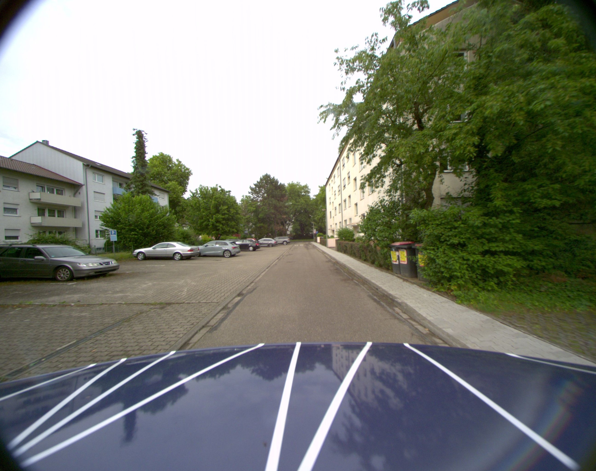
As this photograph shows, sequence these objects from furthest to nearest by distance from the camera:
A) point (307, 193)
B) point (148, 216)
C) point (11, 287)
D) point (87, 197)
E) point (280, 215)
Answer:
1. point (307, 193)
2. point (280, 215)
3. point (87, 197)
4. point (148, 216)
5. point (11, 287)

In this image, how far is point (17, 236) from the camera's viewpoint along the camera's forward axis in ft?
75.0

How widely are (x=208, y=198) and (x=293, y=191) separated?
135ft

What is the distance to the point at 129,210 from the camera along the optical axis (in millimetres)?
16713

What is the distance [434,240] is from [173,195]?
57.5 metres

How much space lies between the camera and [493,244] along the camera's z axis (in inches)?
167

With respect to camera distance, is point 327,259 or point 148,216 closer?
point 327,259

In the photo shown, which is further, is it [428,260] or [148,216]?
[148,216]

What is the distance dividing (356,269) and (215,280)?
609 cm

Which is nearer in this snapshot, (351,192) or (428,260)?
(428,260)

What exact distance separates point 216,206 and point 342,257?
24332mm

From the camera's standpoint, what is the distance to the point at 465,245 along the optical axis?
4337mm

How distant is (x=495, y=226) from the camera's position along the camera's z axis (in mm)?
4161

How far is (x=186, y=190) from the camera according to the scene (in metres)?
55.8

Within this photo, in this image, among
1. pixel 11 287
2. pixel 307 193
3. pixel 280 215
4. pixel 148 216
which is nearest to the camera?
pixel 11 287

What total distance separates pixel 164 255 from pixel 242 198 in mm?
56285

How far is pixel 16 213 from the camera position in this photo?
22960 mm

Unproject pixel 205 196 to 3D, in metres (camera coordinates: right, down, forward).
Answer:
(-14.49, -6.45, 32.47)

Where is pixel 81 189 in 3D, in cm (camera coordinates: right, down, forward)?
(-2987, -666, 2871)

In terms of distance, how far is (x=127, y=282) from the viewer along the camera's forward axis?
8466 millimetres

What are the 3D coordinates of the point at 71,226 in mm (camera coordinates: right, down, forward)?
(-29228, -1507, 26856)

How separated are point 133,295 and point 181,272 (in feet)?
14.4

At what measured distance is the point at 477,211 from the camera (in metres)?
4.77
